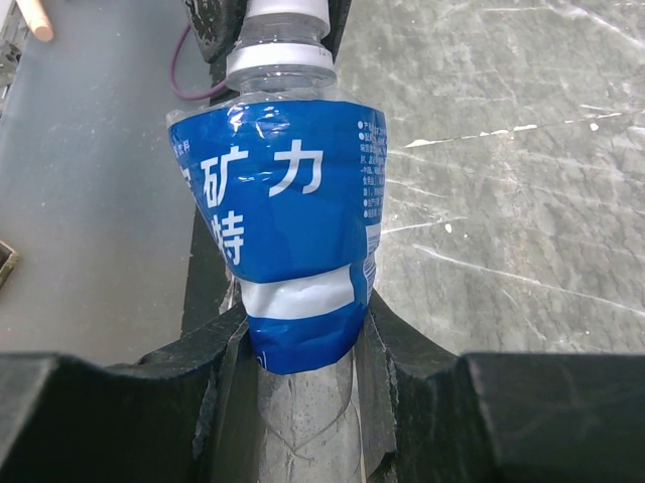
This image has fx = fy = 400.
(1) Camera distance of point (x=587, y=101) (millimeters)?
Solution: 328 millimeters
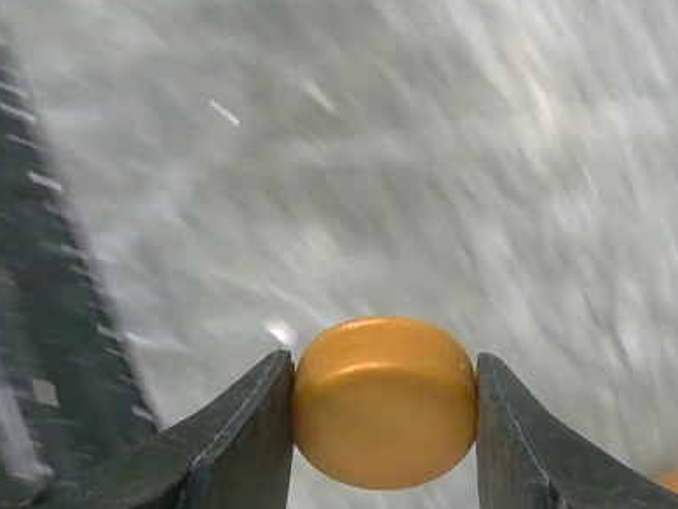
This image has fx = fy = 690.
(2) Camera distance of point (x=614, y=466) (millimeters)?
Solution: 81 millimeters
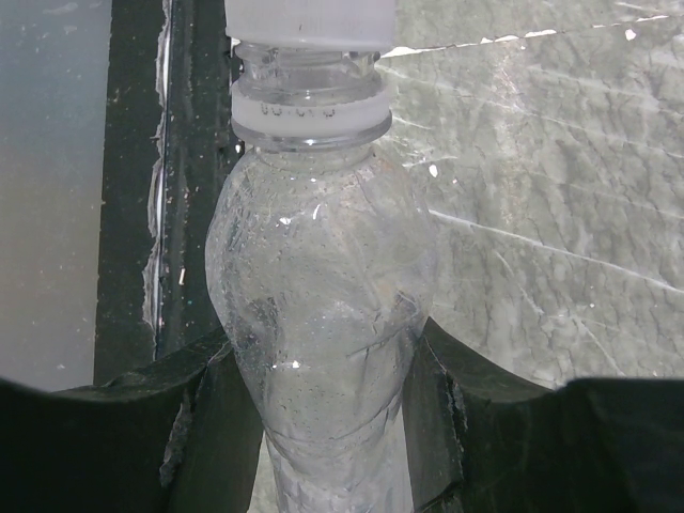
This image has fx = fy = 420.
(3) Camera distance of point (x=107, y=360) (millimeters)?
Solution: 306 millimeters
